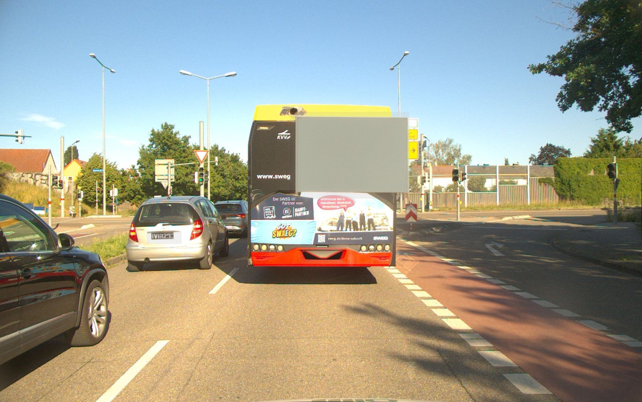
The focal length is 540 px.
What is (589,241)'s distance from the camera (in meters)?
17.5

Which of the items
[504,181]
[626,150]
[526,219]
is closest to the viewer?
[526,219]

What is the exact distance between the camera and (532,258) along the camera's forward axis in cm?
1428

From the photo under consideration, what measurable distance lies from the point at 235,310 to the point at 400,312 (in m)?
2.25

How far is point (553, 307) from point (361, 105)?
14.0ft

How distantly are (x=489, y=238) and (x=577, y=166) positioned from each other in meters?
51.9

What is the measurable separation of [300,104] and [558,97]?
8911mm

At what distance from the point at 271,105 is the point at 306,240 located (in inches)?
88.3

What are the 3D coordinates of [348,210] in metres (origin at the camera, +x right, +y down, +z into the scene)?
(0.38, 0.21, 9.06)

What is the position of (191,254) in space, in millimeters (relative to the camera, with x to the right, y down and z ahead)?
(-2838, 1132, 11343)

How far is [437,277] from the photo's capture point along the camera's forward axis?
10558mm

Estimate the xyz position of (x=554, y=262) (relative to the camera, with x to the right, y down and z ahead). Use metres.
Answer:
(5.64, 1.53, 13.35)

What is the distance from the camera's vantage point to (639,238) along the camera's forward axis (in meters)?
18.3

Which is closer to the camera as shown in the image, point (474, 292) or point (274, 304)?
point (274, 304)

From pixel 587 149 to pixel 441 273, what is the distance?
252ft

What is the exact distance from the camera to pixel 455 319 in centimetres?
699

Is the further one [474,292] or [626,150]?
[626,150]

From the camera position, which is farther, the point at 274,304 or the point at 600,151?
the point at 600,151

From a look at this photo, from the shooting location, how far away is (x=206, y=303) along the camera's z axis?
7.95 meters

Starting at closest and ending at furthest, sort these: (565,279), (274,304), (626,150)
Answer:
(274,304), (565,279), (626,150)

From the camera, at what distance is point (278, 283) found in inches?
381

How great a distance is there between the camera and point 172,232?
37.4 ft

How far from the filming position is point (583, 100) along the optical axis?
1468cm
